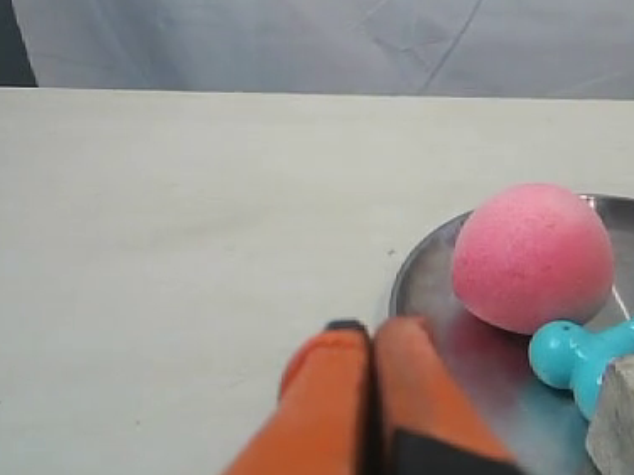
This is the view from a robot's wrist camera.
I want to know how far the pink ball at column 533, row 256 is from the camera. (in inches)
15.8
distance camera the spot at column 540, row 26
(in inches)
32.0
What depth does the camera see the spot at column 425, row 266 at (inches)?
18.6
